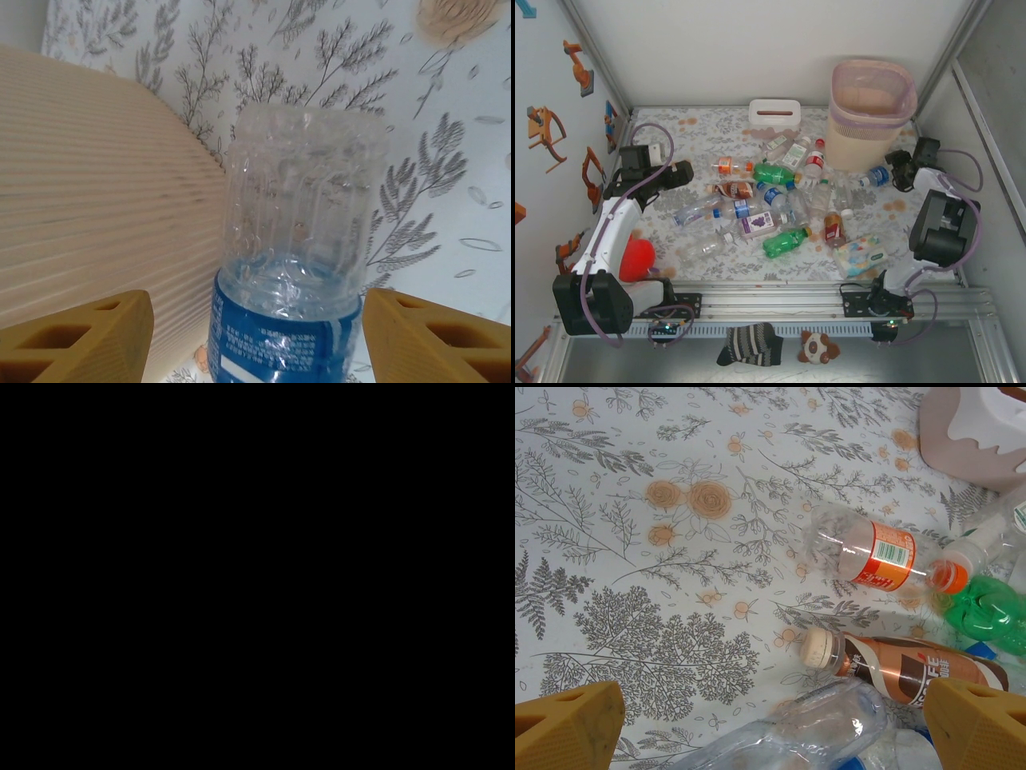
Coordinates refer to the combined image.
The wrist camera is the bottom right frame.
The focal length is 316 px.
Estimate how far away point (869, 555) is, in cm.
25.7
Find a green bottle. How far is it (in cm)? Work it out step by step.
Pixel: (986, 610)
Edges: (979, 642), (1003, 582)
Size in the image = sqrt((1003 - 979)^2 + (642 - 582)^2) = 65 px
Physical size ≈ 6.1 cm
Depth = focal length * physical size / size in the image = 316 * 6.1 / 65 = 29.7 cm
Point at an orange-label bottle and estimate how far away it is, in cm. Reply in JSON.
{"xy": [866, 550], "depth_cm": 25.8}
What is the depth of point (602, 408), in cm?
28.5
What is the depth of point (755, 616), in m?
0.273
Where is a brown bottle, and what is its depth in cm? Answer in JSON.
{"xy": [898, 670], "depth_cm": 24.5}
